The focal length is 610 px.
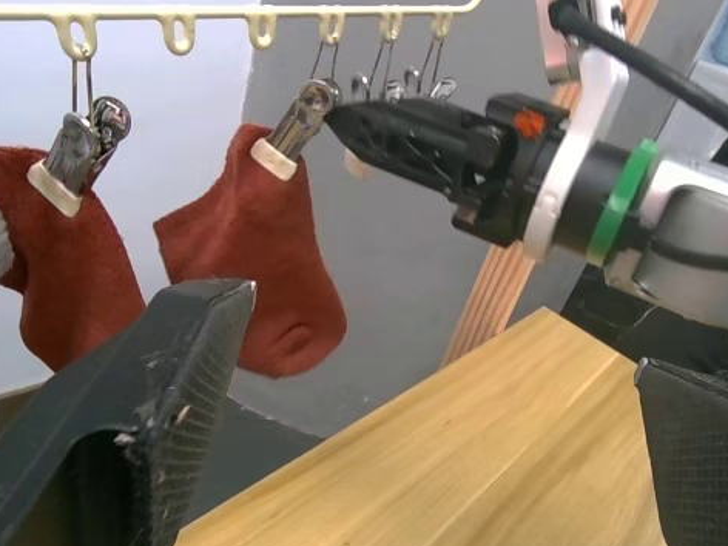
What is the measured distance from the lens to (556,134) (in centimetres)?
23.8

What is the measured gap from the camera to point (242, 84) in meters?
1.041

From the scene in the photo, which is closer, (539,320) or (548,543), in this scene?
(548,543)

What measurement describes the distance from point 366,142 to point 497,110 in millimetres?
55

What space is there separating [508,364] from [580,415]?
81 millimetres

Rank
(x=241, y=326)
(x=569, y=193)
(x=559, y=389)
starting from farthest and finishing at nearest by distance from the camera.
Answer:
(x=559, y=389) > (x=569, y=193) > (x=241, y=326)

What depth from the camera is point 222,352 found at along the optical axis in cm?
8.2

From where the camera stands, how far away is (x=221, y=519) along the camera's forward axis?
359 millimetres

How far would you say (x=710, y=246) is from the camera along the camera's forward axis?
211mm

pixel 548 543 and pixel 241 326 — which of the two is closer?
pixel 241 326

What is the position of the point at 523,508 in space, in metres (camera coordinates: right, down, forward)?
(0.103, 0.152, 0.381)

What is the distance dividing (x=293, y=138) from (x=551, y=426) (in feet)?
1.014

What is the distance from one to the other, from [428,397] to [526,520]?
0.131m

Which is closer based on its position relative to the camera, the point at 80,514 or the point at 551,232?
the point at 80,514

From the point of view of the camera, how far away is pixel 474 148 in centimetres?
23.9

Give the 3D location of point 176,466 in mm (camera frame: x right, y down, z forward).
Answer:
(-20, 21, 67)

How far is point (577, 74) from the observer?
9.29 inches

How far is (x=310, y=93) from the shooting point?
0.254 meters

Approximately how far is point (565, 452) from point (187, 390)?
412mm

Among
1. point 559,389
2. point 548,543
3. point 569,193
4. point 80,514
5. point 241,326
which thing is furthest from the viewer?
point 559,389

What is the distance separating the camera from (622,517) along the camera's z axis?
37.6 centimetres

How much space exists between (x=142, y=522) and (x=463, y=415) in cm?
41.8

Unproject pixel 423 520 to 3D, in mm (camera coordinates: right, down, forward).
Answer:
(37, 154, 371)
